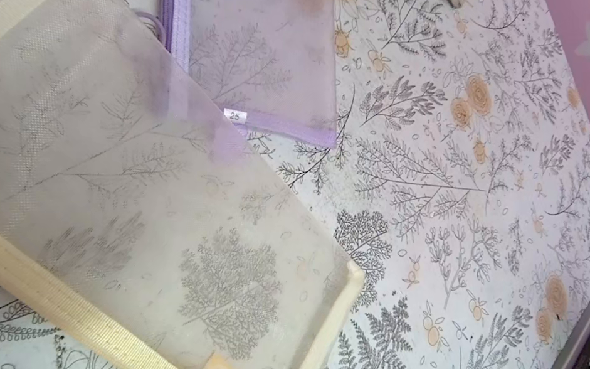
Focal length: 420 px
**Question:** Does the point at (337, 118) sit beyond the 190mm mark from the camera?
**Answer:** Yes

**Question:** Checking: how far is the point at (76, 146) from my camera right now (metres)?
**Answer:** 0.196

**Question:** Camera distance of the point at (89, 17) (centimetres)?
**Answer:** 20.6

